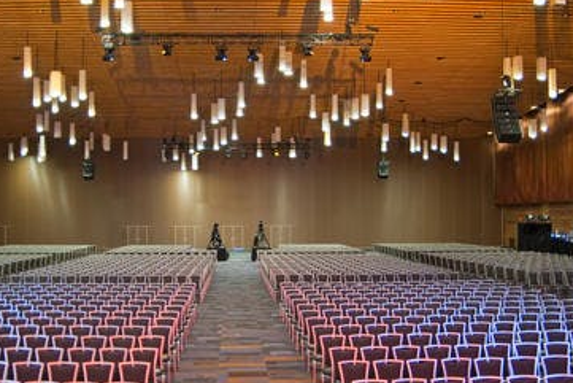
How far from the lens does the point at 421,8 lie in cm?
1860

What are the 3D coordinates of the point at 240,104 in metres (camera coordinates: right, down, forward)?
(-1.30, -2.44, 21.55)

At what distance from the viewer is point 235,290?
72.0ft

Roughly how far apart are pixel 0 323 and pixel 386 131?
19.1 metres

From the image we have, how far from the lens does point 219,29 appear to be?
2015 centimetres

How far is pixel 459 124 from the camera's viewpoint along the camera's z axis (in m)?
39.0

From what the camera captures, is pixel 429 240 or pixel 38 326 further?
pixel 429 240

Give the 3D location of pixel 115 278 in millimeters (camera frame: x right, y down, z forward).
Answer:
(-4163, 2118, 18362)

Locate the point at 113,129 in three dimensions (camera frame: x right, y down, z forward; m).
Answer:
(-8.75, -3.13, 38.48)

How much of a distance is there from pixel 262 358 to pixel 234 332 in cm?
259

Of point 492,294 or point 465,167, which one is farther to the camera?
point 465,167

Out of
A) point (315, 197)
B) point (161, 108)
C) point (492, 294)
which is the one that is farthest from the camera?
point (315, 197)

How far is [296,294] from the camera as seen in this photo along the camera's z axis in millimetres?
14734

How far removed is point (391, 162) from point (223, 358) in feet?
107

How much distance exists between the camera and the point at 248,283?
23.9m

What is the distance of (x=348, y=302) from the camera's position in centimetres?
1265

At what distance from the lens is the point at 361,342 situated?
9.23m

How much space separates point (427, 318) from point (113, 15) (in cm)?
1135

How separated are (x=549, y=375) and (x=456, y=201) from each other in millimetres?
36429

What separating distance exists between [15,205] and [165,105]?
14357 millimetres

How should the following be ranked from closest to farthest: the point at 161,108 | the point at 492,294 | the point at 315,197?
the point at 492,294 → the point at 161,108 → the point at 315,197

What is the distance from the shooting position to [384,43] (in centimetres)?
2194

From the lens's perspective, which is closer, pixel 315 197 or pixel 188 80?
pixel 188 80
